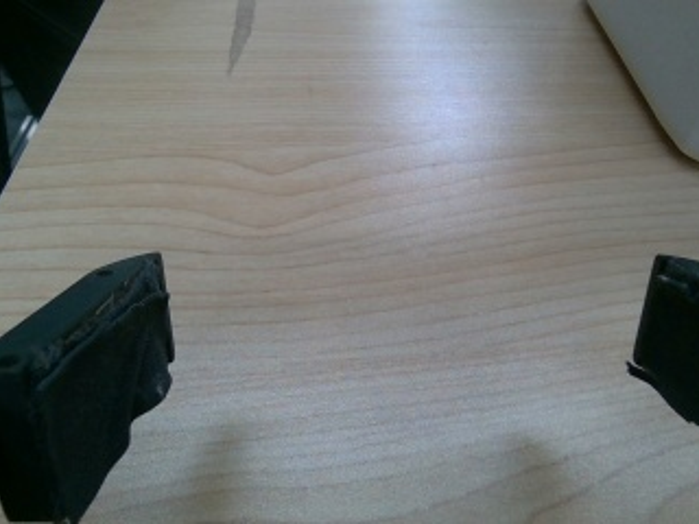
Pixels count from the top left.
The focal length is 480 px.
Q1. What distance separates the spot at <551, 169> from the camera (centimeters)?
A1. About 17.7 centimeters.

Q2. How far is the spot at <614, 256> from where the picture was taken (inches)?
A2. About 6.0 inches.

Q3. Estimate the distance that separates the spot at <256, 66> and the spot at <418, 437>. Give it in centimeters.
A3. About 17.3 centimeters.

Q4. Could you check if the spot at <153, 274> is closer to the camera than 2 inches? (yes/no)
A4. No.

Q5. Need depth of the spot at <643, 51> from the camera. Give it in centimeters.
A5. About 20.2 centimeters.

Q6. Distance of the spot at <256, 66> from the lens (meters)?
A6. About 0.213 meters.

